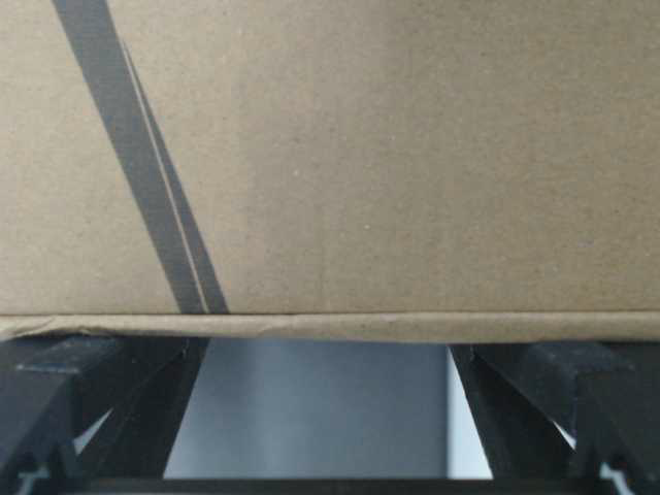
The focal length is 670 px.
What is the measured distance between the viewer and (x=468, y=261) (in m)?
0.10

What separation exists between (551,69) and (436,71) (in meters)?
0.02

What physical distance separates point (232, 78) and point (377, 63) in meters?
0.02

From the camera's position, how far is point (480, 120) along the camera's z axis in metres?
0.10

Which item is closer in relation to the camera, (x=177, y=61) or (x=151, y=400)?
(x=177, y=61)

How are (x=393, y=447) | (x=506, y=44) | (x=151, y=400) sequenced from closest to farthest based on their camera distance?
(x=506, y=44) → (x=151, y=400) → (x=393, y=447)

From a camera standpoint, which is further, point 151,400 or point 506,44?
point 151,400

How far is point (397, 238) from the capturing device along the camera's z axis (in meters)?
0.10

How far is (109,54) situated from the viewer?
0.10m

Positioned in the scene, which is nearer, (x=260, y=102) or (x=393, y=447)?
(x=260, y=102)

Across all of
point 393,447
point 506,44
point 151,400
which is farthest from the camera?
point 393,447

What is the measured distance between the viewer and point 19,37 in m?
0.10

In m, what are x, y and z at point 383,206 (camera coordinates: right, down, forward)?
(0.009, -0.008, 0.102)

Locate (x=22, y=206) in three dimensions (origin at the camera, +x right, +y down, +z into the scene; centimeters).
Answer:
(-4.8, -0.8, 10.6)

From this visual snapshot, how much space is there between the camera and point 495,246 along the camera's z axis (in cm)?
10.3

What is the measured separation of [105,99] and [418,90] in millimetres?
45

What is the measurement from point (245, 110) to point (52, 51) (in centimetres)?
2.9

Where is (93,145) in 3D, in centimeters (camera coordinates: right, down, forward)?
(-3.5, -1.7, 10.1)

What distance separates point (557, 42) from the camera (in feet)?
0.30

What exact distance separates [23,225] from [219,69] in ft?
0.14

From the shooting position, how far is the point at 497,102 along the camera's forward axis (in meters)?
0.09

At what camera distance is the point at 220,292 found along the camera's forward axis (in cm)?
10.9
